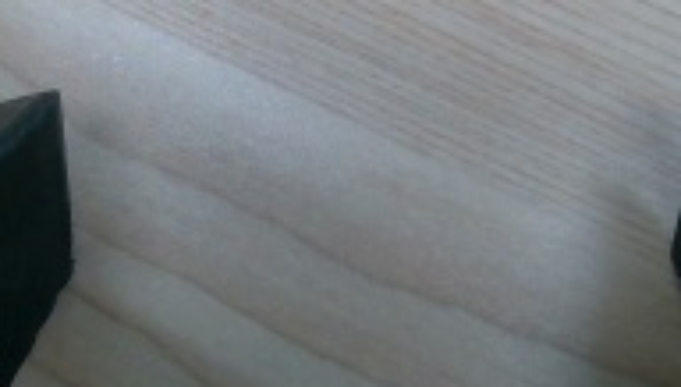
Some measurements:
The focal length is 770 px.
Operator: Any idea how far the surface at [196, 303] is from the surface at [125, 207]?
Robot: about 17 millimeters
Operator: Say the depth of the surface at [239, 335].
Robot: about 100 millimeters
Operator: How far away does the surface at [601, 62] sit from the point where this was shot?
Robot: about 116 millimeters
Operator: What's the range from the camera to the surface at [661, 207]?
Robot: about 108 millimeters
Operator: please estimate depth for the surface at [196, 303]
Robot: about 101 millimeters
